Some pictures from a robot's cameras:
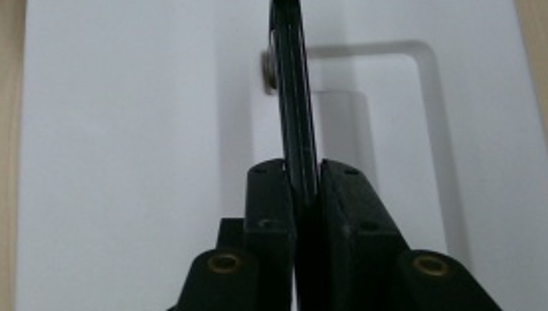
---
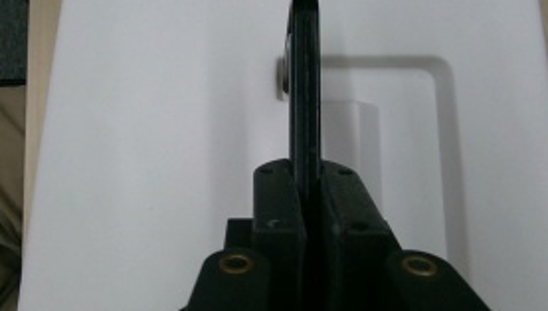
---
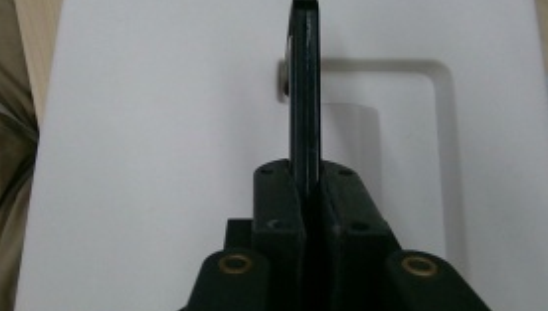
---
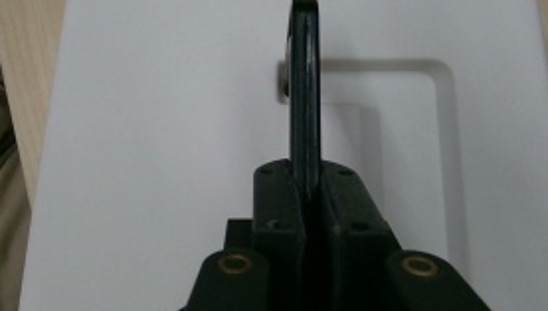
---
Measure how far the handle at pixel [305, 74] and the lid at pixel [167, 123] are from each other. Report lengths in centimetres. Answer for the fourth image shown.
6.0 cm
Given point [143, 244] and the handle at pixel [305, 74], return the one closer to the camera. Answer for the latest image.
the handle at pixel [305, 74]
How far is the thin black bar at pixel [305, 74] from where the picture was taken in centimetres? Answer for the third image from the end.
10.0 cm
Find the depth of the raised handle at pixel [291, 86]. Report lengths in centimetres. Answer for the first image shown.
9.7 cm
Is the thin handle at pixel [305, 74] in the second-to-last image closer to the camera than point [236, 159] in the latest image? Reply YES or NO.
YES
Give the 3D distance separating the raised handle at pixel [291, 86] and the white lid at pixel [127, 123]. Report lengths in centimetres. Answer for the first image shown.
6.1 cm
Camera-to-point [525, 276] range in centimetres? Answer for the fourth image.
12.4 cm
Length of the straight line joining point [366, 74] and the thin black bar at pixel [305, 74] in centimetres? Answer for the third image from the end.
6.0 cm
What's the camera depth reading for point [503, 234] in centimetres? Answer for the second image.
13.5 cm
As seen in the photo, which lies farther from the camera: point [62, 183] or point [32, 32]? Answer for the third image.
point [32, 32]
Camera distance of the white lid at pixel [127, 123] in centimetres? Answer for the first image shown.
13.2 cm
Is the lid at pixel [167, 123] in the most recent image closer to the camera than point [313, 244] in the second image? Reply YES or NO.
NO
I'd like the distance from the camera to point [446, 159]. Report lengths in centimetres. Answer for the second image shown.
14.6 cm
